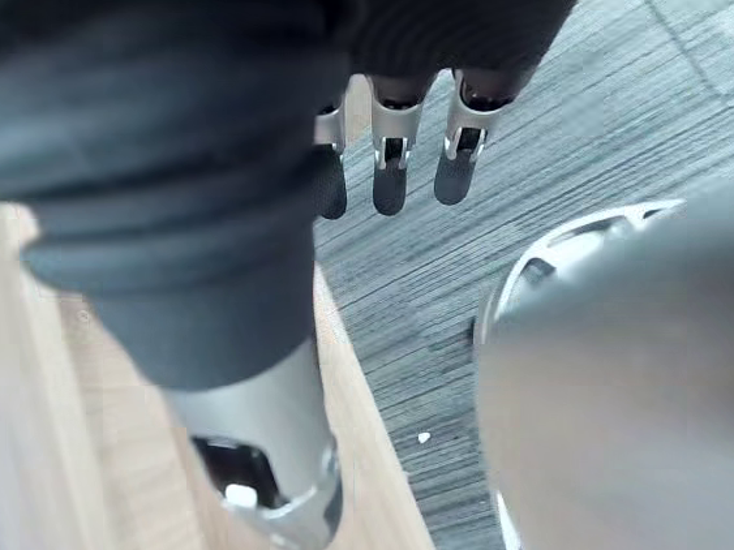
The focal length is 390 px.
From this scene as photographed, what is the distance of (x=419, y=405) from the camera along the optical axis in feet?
1.98

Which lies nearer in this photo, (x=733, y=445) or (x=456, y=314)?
(x=733, y=445)

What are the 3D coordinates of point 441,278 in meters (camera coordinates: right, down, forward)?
(0.112, 0.006, 0.613)

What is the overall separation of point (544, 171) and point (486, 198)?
82 millimetres

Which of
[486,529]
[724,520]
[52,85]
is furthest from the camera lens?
[486,529]

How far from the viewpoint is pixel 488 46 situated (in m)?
0.07

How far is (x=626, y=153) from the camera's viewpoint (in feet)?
1.80

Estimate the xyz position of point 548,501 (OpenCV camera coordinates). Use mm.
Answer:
(41, 52, 91)

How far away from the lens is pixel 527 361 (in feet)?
0.33

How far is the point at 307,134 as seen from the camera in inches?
2.13

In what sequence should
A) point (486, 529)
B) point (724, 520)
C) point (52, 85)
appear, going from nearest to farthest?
1. point (52, 85)
2. point (724, 520)
3. point (486, 529)

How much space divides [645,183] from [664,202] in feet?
0.11

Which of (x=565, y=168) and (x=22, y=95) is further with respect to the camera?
(x=565, y=168)

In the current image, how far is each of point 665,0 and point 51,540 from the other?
841mm

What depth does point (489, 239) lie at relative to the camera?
0.59 meters

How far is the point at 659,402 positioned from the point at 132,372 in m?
0.76

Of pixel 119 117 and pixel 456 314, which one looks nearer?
pixel 119 117

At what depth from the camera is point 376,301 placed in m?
0.65

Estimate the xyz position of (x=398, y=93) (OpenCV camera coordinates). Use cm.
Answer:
(0.9, -5.5, 12.4)

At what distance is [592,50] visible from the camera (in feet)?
1.90

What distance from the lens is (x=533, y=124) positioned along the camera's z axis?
1.943ft

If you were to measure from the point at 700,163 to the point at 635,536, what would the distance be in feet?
1.97

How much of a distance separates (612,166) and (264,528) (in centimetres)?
62.2
